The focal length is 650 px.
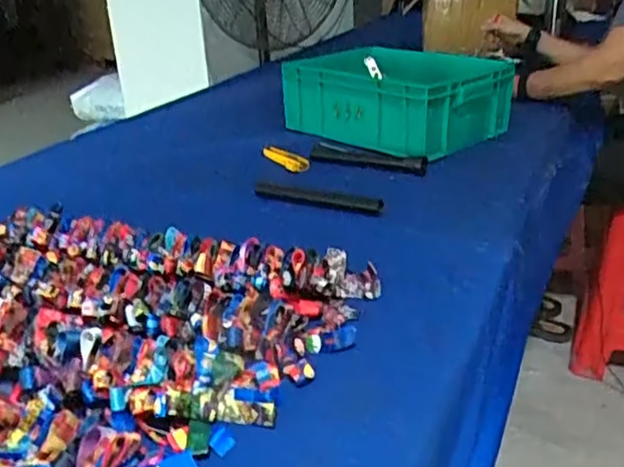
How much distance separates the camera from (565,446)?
4.992 ft

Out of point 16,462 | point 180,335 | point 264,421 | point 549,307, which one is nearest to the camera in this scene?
point 16,462

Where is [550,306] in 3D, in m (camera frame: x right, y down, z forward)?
(0.743, 0.229, 2.014)

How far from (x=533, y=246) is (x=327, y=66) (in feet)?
1.925

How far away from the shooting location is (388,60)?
4.650 feet

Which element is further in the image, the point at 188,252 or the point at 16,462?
the point at 188,252

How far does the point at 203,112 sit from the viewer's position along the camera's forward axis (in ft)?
4.894

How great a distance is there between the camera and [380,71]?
144.5 cm

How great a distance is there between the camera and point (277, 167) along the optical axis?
125.1 cm

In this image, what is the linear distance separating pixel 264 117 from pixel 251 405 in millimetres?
954

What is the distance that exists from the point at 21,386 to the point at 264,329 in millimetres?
242

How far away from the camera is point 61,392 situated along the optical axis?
1.943ft

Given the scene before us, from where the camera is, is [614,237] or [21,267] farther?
[614,237]

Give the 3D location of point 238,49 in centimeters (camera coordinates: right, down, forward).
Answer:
(-24.6, -61.8, 216.9)

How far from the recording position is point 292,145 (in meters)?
1.388

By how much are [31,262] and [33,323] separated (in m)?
0.157

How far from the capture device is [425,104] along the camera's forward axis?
1166 millimetres

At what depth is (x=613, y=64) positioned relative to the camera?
134.9 cm

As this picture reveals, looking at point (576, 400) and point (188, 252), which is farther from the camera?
point (576, 400)

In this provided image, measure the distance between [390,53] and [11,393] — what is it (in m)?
1.046

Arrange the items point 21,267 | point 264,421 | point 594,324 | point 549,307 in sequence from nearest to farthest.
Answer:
point 264,421
point 21,267
point 594,324
point 549,307

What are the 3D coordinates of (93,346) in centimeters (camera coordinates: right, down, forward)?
(-21.6, 11.2, 64.0)

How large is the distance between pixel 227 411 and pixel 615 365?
1.408 meters
